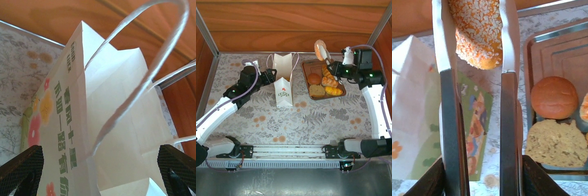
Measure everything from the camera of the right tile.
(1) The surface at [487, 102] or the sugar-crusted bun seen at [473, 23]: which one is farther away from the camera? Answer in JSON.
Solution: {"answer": "surface at [487, 102]"}
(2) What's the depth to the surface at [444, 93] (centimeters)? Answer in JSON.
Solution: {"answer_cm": 8.7}
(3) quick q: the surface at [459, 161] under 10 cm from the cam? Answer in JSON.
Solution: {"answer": true}
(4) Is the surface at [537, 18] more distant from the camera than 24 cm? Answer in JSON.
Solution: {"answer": true}
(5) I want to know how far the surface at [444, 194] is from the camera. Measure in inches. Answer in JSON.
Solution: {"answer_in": 3.0}
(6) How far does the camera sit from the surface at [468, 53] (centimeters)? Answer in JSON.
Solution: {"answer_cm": 13.7}
